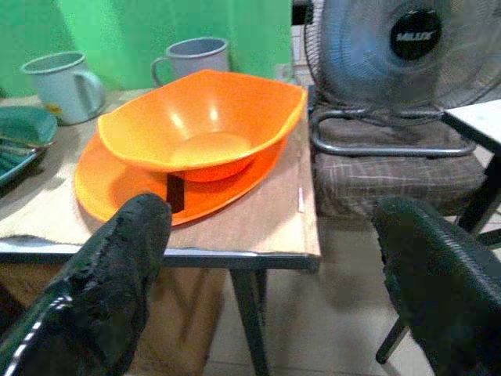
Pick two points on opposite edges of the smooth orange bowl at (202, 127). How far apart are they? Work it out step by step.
Physical span ≈ 17.0 cm
Endpoints: (125, 161), (299, 86)
Span in the image = √((299 − 125)² + (161 − 86)²) = 189 px
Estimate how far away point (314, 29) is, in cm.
68.1
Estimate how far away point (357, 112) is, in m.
0.86
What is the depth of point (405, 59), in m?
0.65
